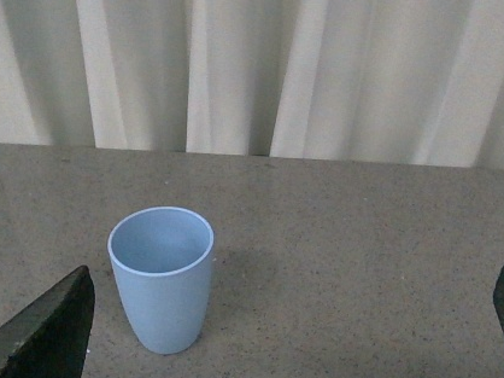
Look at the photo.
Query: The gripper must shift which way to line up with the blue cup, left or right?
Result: left
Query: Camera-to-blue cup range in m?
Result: 0.409 metres
